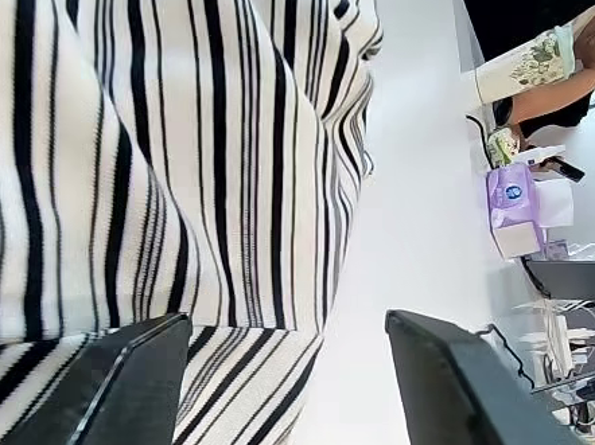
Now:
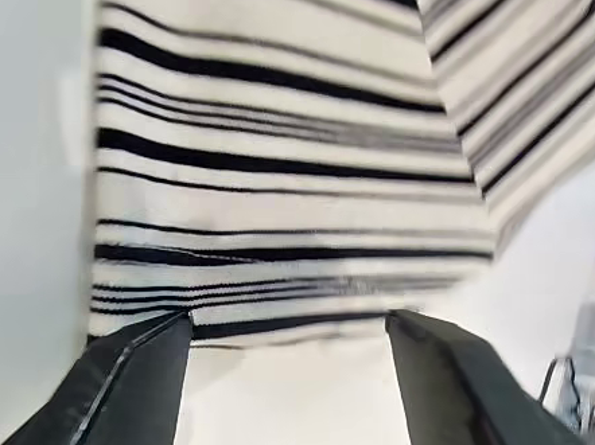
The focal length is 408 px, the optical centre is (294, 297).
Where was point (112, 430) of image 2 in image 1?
on the gripper
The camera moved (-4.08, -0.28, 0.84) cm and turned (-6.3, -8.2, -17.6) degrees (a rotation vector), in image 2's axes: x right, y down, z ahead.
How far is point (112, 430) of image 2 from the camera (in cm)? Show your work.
In image 1: it moves with the camera, so can't triangulate
Estimated depth ≈ 6.3 cm
